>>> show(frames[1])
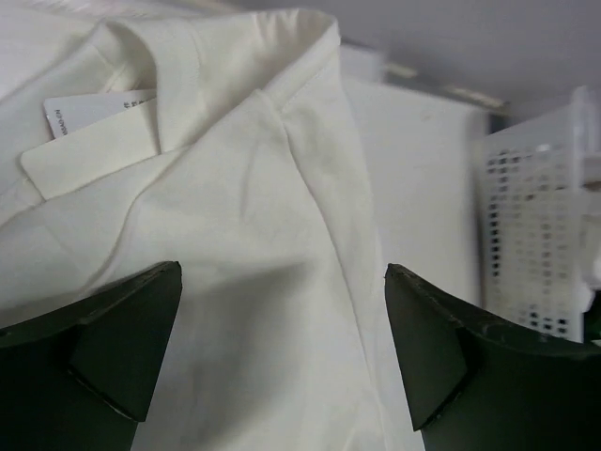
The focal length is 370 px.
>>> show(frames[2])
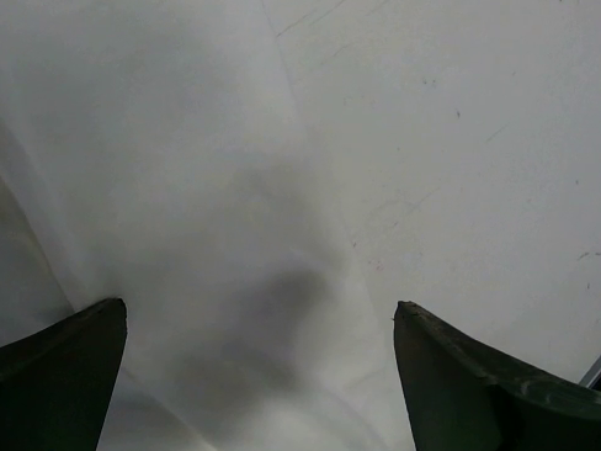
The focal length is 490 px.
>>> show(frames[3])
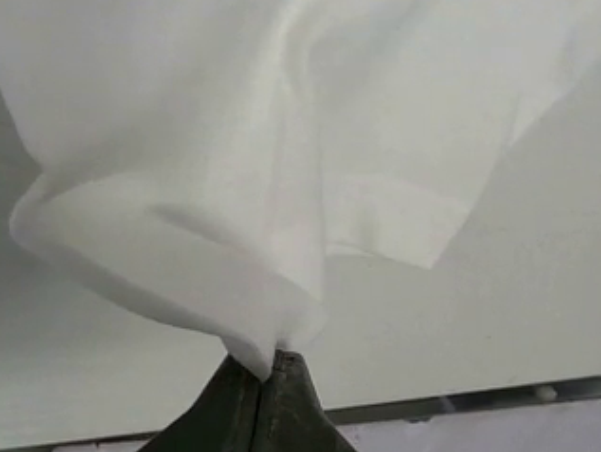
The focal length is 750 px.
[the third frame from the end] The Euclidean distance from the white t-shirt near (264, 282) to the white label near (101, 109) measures 0.10 m.
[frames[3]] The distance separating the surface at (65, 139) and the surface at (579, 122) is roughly 0.17 m.
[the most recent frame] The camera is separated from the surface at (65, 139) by 0.18 m.
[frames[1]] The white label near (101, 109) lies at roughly 0.14 m from the camera.
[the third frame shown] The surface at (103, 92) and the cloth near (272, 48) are 0.04 m apart.
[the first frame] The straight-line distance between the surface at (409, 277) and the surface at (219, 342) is 0.09 m.
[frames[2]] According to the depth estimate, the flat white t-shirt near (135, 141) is 0.14 m from the camera.
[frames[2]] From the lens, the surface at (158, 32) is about 0.14 m away.
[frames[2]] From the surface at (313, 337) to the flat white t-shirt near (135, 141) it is 0.11 m.
